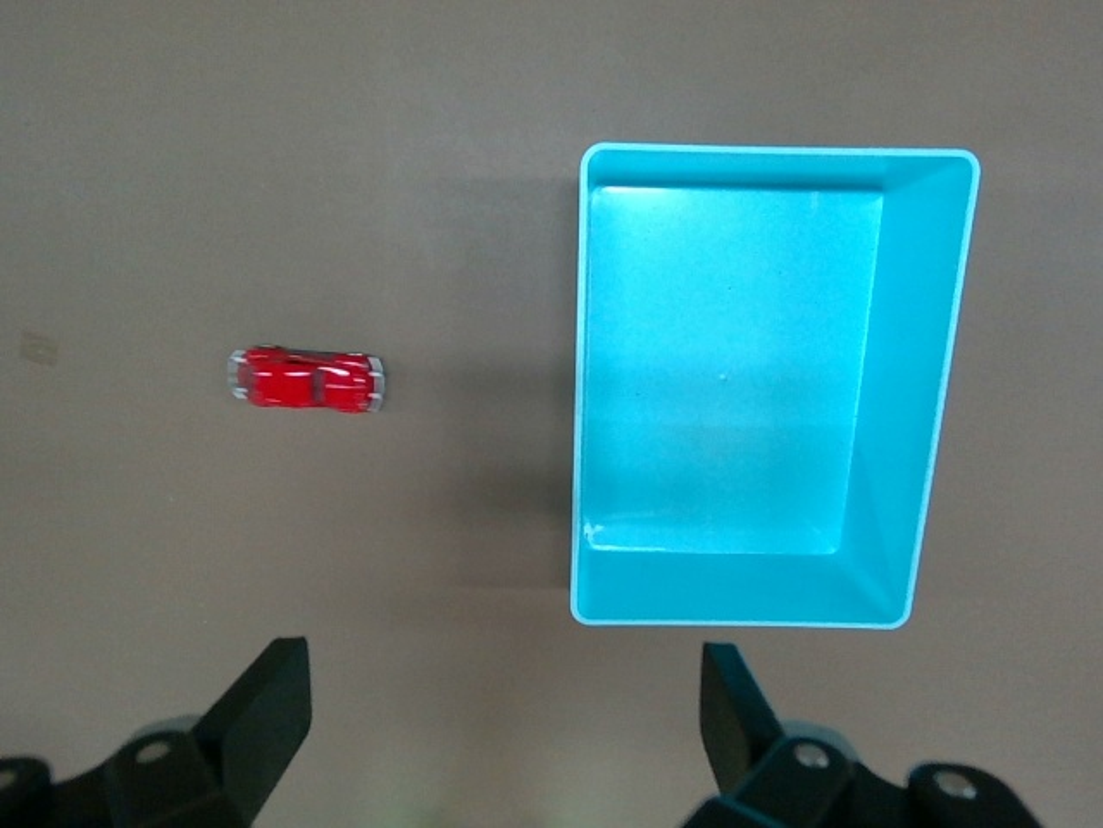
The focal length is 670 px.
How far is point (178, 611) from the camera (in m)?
0.58
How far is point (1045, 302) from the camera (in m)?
0.51
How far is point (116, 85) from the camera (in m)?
0.48
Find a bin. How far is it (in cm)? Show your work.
Location: (924, 378)
Opposite edges: (770, 625), (779, 149)
Size in the image = √((779 - 770)² + (625 - 149)²) = 476 px
Real size ≈ 31.6 cm
Depth = focal length × real size / size in the image = 670 × 31.6 / 476 = 44.5 cm
